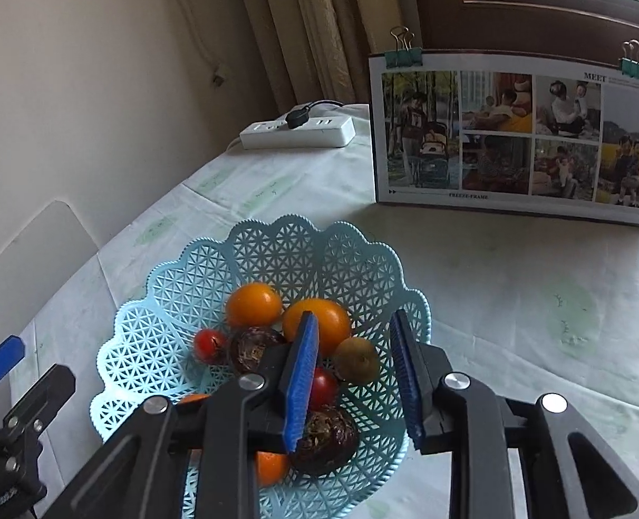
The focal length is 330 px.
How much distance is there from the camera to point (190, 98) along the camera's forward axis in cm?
68.3

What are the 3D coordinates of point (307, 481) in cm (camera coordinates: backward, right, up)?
(-14.1, -1.0, -11.7)

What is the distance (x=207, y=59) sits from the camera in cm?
66.1

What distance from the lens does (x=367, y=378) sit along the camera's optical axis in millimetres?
171

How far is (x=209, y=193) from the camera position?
42.5 cm

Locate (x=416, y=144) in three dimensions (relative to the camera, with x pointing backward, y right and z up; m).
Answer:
(-0.266, 0.085, 0.103)

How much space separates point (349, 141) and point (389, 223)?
0.625 feet

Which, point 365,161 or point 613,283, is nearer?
point 613,283

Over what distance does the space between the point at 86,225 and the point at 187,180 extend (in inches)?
14.58

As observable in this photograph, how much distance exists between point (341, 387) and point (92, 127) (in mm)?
730

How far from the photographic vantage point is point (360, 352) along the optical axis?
17.3cm

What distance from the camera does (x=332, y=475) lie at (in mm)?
136

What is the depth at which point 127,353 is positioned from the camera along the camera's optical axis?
202mm

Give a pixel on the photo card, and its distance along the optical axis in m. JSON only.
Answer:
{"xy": [518, 137], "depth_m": 0.221}

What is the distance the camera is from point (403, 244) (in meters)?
0.265

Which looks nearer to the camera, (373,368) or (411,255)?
(373,368)

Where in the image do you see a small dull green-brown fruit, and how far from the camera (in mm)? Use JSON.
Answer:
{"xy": [355, 360], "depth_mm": 172}

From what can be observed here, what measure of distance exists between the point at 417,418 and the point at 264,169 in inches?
15.90

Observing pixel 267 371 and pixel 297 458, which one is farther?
pixel 297 458

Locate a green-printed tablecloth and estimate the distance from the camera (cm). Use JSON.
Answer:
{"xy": [541, 311], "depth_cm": 18.3}
